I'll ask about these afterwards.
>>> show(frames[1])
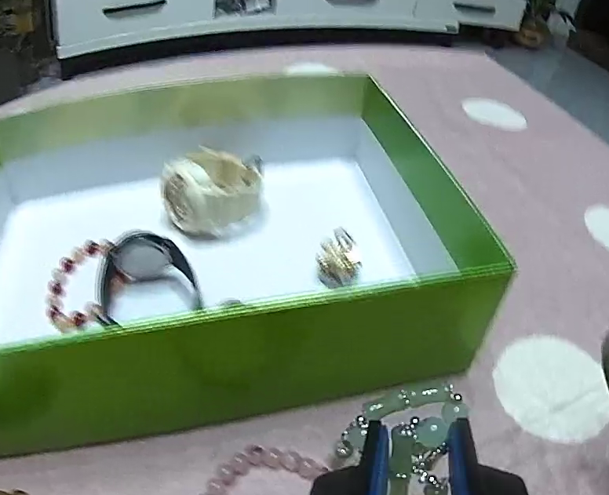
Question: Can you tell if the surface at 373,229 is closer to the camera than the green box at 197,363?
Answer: No

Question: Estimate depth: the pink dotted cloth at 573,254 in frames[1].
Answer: 0.303 m

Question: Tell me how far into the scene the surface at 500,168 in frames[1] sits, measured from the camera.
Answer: 0.384 m

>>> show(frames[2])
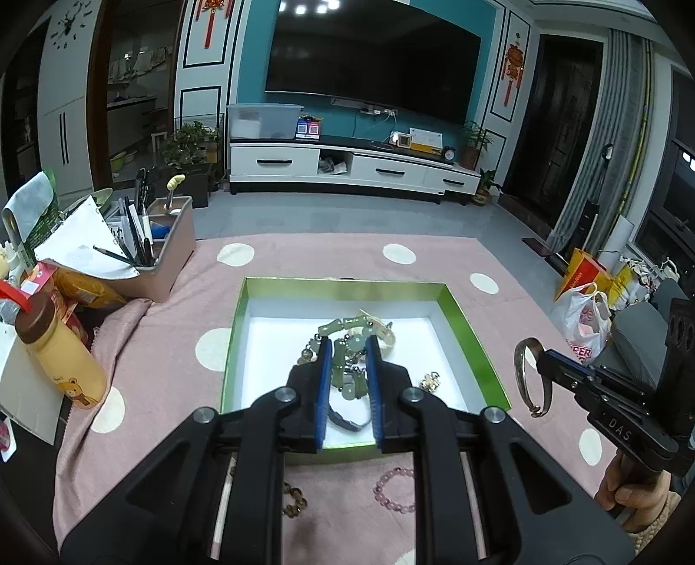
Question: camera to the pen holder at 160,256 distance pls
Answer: 0.316 m

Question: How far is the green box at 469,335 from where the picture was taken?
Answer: 0.300 m

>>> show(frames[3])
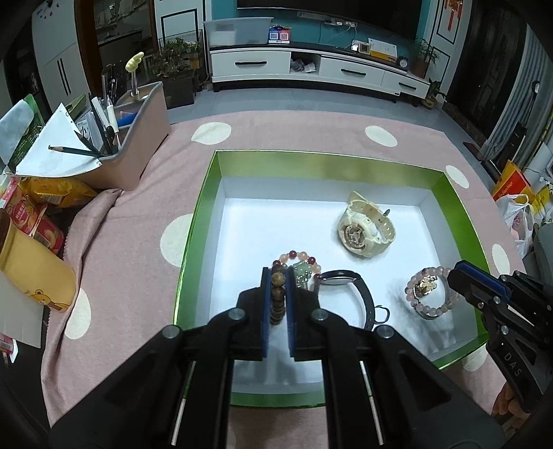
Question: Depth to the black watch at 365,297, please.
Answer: 0.170 m

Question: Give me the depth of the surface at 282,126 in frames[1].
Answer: 0.338 m

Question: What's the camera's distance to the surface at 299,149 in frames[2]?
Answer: 1.593 m

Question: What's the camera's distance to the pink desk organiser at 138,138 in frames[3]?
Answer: 0.245 m

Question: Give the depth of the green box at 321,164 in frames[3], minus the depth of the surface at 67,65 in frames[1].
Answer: -1.393 m

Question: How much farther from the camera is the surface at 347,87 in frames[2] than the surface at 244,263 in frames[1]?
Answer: 1.328 m

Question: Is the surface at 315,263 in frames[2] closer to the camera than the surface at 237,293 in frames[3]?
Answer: No

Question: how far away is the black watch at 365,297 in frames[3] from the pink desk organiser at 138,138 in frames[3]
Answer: 0.346 m

